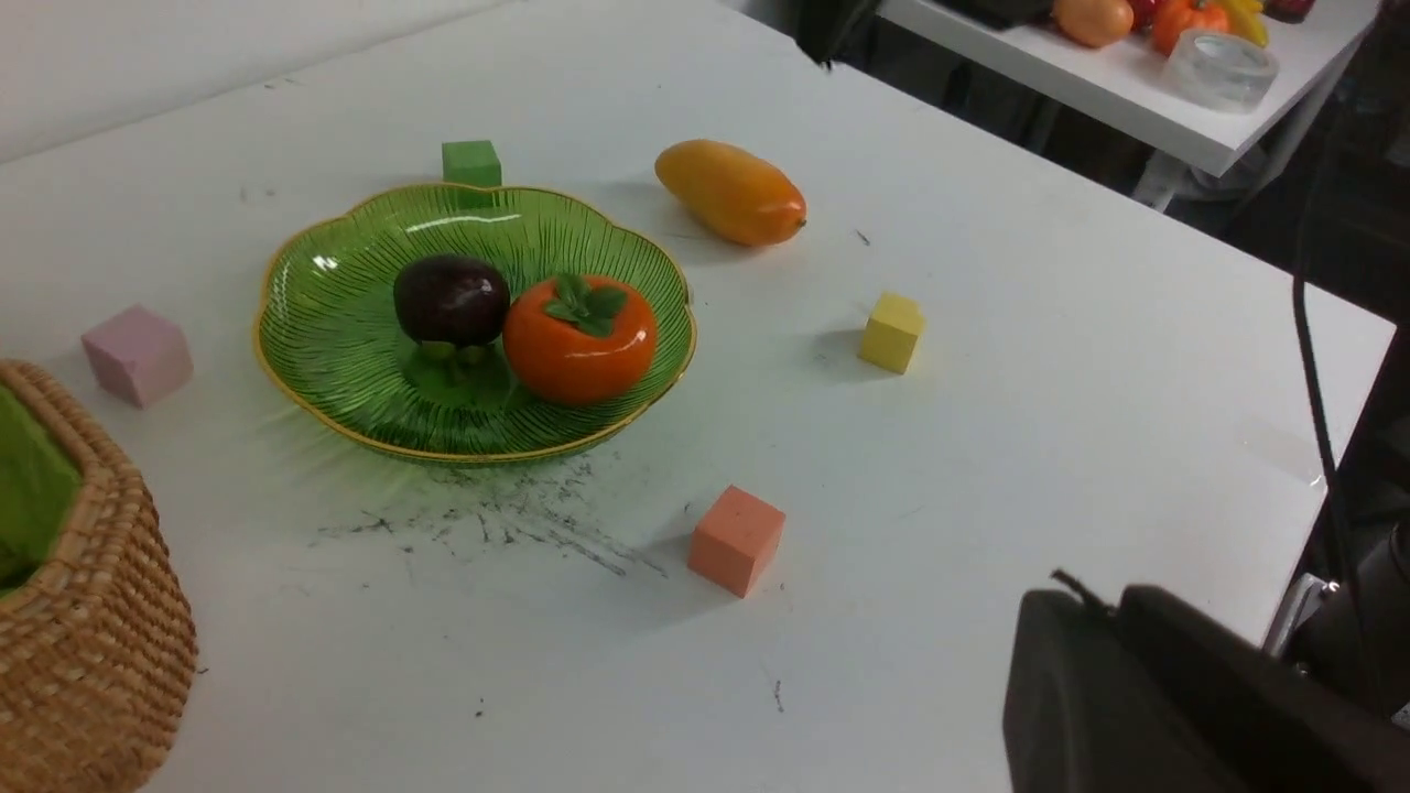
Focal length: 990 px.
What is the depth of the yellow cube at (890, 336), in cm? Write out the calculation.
Actual size ≈ 4.9 cm
Edge pixels: (878, 366), (906, 299)
Size in the image = √((906 − 878)² + (366 − 299)²) = 73 px
Distance from the camera = focal length × actual size / size in the image = 990 × 4.9 / 73 = 66.5 cm
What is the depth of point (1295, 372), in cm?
79.3
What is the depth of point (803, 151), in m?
0.914
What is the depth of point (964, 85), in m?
1.320
